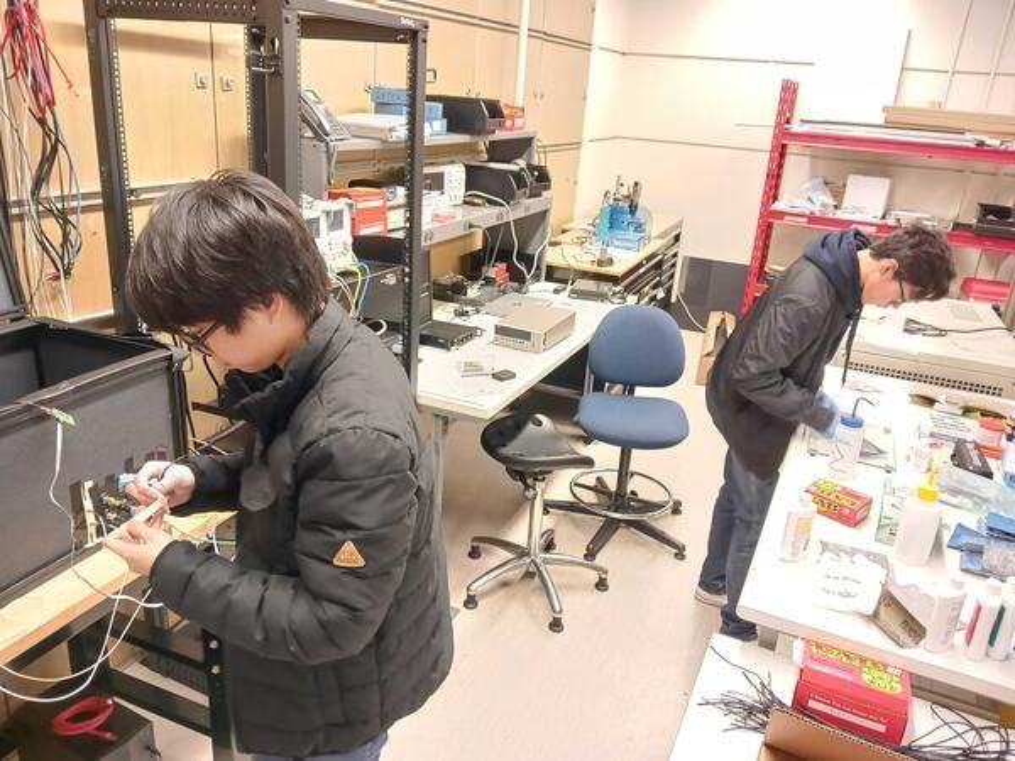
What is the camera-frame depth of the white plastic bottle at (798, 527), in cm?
162.1
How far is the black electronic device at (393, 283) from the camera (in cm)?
241.0
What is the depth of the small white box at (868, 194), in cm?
491.0
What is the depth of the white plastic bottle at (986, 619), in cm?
134.6
